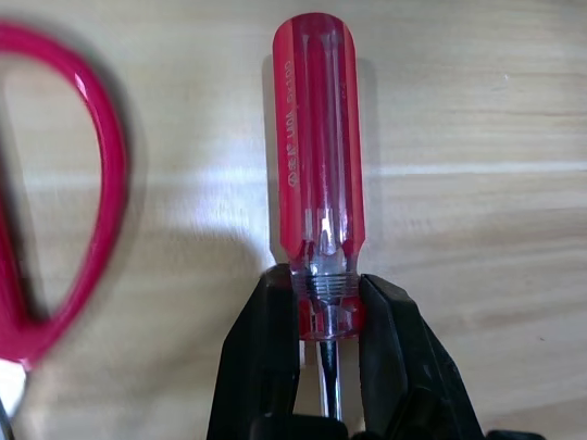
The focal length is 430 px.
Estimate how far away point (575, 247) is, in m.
0.140
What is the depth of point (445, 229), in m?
0.134
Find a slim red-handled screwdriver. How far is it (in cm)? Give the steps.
Pixel: (316, 142)
Edges: (281, 218), (362, 214)
Apparent size = sqrt((362 - 281)**2 + (218 - 214)**2) = 81 px
Actual size ~ 2.1 cm
Distance = focal length * actual size / apparent size = 430 * 2.1 / 81 = 11.1 cm
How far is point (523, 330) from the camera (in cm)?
13.5
